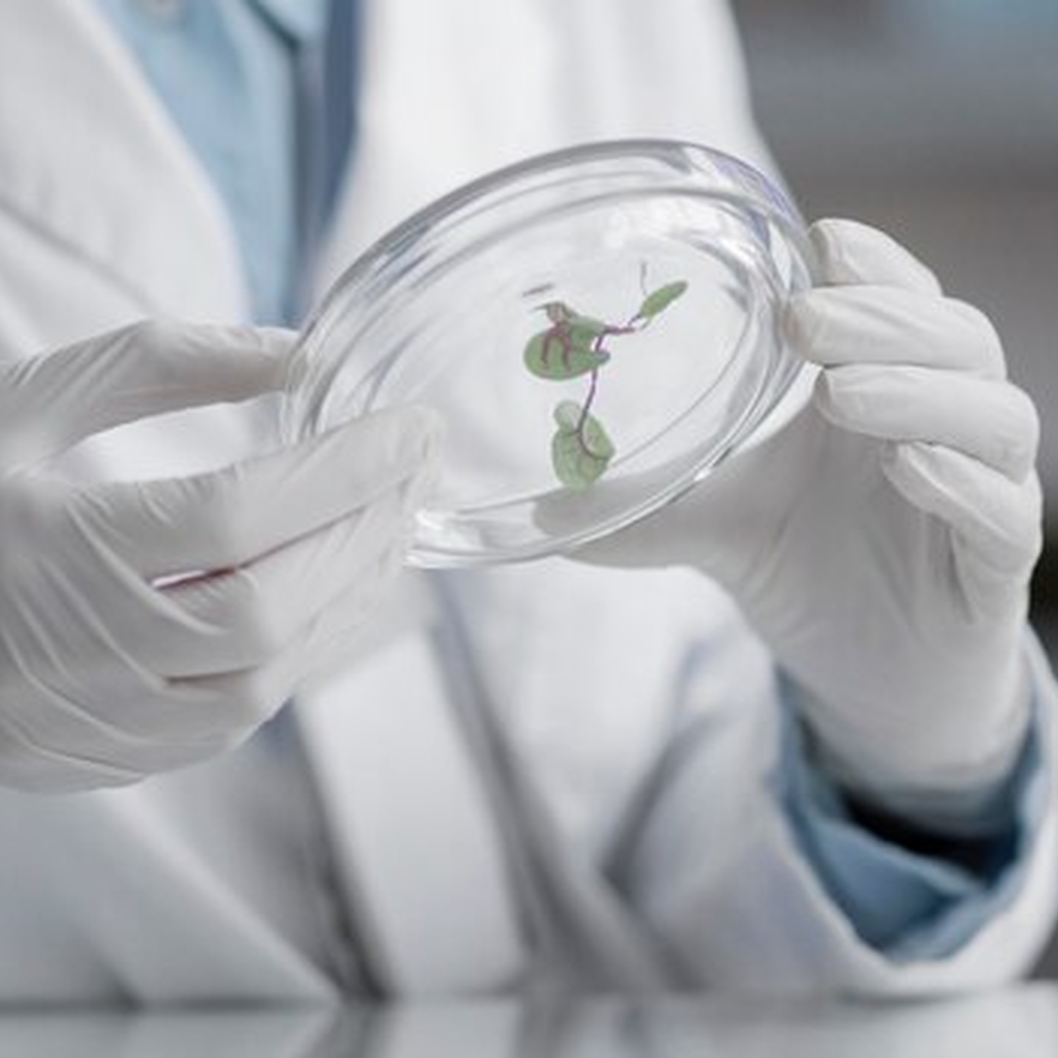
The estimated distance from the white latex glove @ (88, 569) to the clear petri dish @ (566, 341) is 98 millimetres.
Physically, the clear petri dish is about 101 millimetres in length.
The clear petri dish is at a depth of 696 millimetres.
